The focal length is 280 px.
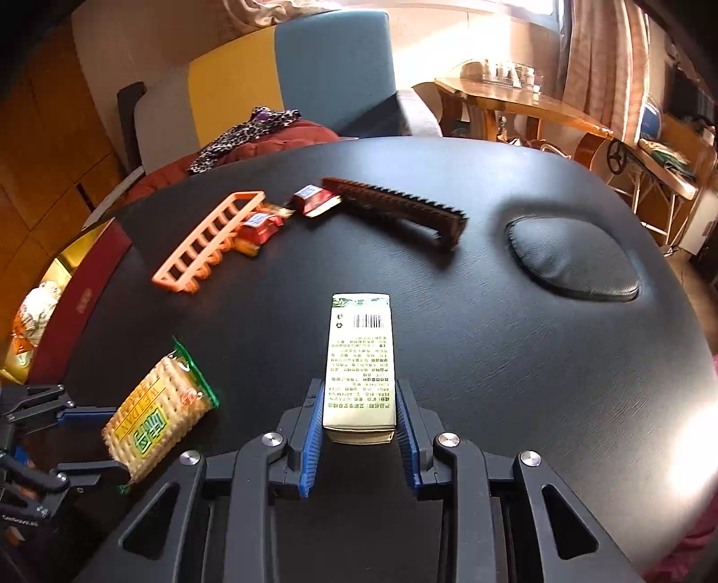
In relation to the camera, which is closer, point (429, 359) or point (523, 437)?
point (523, 437)

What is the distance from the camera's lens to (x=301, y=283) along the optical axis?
20.7 centimetres

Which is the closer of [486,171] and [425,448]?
[425,448]

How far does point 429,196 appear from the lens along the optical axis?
0.850ft

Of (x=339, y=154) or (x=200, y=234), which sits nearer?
(x=200, y=234)

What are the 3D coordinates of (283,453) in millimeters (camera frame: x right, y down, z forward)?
(-23, 43, 76)

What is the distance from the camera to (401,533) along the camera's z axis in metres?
0.102

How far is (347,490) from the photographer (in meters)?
0.119

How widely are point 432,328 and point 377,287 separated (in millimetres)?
50

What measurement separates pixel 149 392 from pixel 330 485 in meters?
0.127

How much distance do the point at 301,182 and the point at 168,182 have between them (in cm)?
75.9

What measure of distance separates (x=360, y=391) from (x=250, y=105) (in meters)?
1.051

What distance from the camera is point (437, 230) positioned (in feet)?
0.668

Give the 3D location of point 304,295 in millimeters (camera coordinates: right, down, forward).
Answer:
(-39, -14, 200)

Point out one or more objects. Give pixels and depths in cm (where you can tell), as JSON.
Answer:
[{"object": "oval padded dent", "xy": [574, 265], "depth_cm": 18.6}, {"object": "small green-and-white carton", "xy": [361, 358], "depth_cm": 12.4}, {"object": "blue-and-yellow chair", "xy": [287, 80]}, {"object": "red box", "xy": [80, 295]}, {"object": "dark brown comb-like bar", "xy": [399, 208], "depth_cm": 21.9}, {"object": "orange rack", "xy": [210, 237]}]

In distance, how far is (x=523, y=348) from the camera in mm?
152

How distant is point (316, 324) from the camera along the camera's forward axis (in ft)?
0.602

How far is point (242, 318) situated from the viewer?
19.5 centimetres
